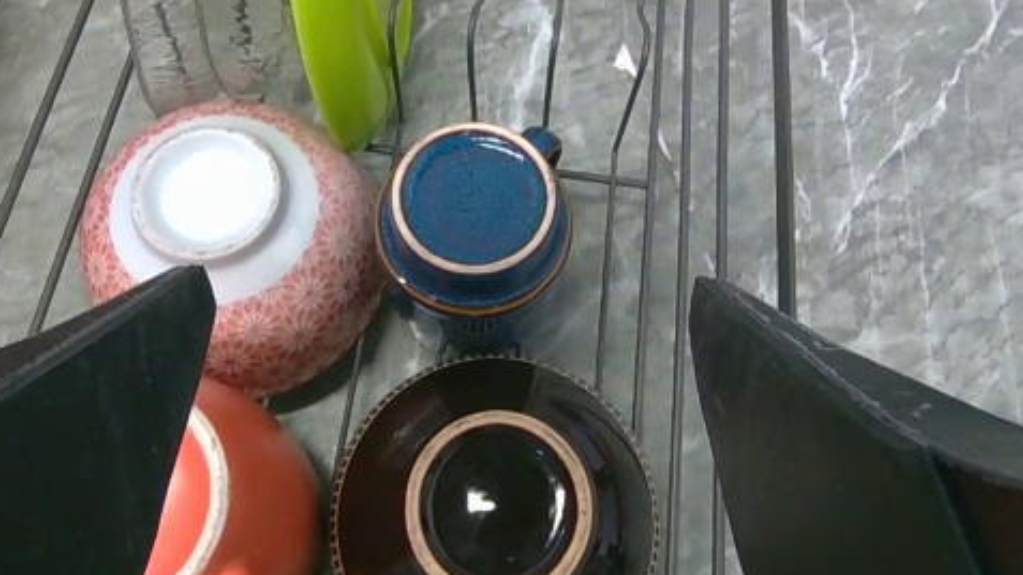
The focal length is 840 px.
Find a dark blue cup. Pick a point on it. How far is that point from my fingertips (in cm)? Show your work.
Where the fingertips would meet: pixel (448, 292), depth ≈ 14.9 cm
Dark blue cup: pixel (472, 228), depth ≈ 25.1 cm
Forward = object depth - fingertip depth = 25.1 - 14.9 = 10.2 cm
Right of the fingertips ≈ 0.3 cm
Down from the fingertips ≈ -0.7 cm
Total distance = sqrt(forward^2 + right^2 + down^2) = sqrt(10.2^2 + 0.3^2 + (-0.7)^2) = 10.2 cm
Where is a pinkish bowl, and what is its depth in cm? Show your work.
Location: (230, 187)
Edges: (116, 158), (367, 318)
Size in pixels = sqrt((367 - 116)^2 + (318 - 158)^2) = 298 px
Real size ≈ 10.4 cm
Depth = focal length * real size / size in pixels = 840 * 10.4 / 298 = 29.3 cm
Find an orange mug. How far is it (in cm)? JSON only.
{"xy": [234, 552], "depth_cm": 19.7}
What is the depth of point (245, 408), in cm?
23.9
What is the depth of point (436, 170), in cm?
25.8
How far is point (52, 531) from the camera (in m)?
0.096
